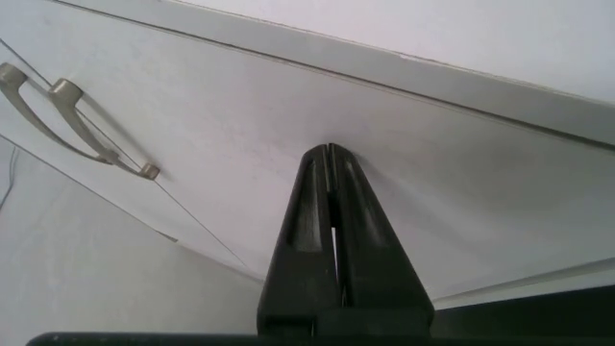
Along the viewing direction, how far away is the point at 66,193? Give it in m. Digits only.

1.062

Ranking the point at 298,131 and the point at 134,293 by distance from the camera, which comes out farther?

point at 134,293

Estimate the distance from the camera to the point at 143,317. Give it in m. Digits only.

0.909

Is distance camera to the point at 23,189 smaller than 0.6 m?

No.

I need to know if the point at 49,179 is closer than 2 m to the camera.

Yes.

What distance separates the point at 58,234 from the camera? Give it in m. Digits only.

1.013

